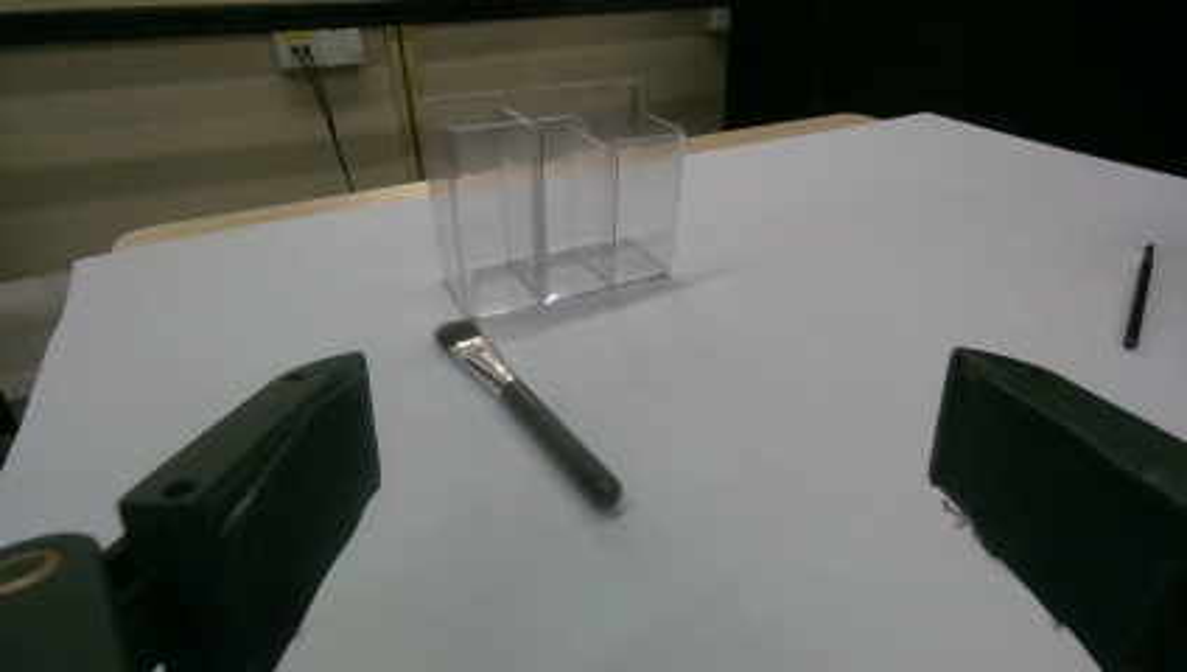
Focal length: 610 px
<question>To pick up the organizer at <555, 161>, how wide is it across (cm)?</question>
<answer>Approximately 13.0 centimetres.</answer>
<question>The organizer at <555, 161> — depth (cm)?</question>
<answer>Approximately 29.0 centimetres.</answer>
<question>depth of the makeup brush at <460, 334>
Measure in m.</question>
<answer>Approximately 0.299 metres.</answer>
